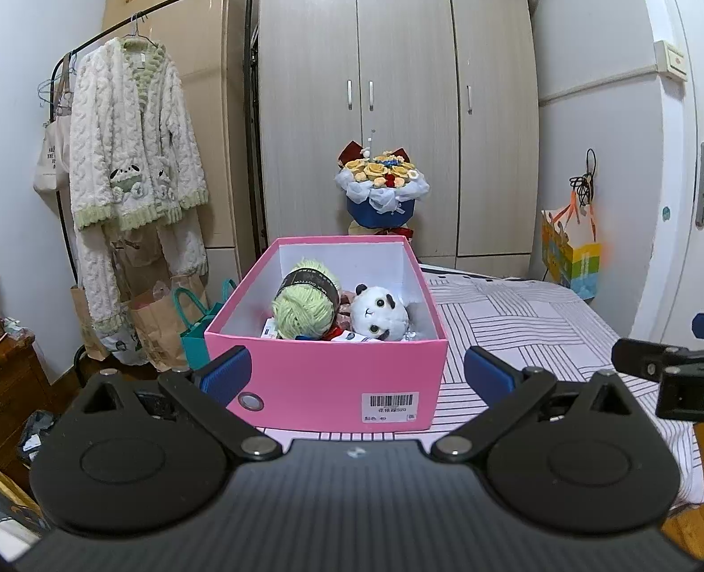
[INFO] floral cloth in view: False
[INFO] striped bedcover (x, y): (x=520, y=317)
[INFO] fluffy robe in frame: True
[INFO] Distance (the white panda plush located at (x=380, y=315), the surface at (x=186, y=259)): 108.8 cm
[INFO] est. distance the surface at (x=371, y=134) to the wardrobe located at (x=395, y=108): 12.9 cm
